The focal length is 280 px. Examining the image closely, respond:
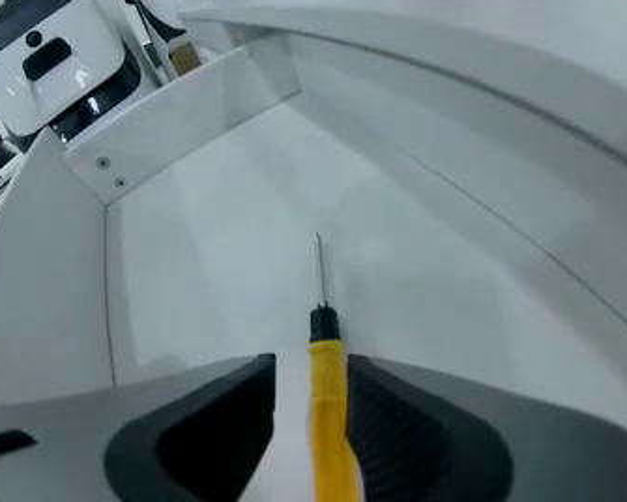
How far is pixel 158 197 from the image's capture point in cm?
27.9

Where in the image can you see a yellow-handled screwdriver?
[334,441]

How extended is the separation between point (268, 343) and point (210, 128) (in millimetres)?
260

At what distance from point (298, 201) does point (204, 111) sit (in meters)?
0.175

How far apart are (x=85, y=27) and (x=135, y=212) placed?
0.969 metres

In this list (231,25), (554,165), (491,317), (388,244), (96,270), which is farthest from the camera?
(231,25)

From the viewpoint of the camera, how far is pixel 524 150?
0.125 m

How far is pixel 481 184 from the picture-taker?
17.1cm

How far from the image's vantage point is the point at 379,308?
0.167 metres

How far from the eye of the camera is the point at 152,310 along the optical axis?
0.203 metres

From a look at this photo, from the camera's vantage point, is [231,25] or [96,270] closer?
[96,270]

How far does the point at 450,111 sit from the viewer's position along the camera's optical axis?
0.507ft

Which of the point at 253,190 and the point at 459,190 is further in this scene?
the point at 253,190

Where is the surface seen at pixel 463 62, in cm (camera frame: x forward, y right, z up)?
(7.0, 4.7, 5.7)

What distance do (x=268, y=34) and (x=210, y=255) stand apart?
0.856 feet

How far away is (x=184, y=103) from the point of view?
272mm

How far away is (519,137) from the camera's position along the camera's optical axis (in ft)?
0.404

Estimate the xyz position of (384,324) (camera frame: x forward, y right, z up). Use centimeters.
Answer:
(16.1, 4.1, -4.3)
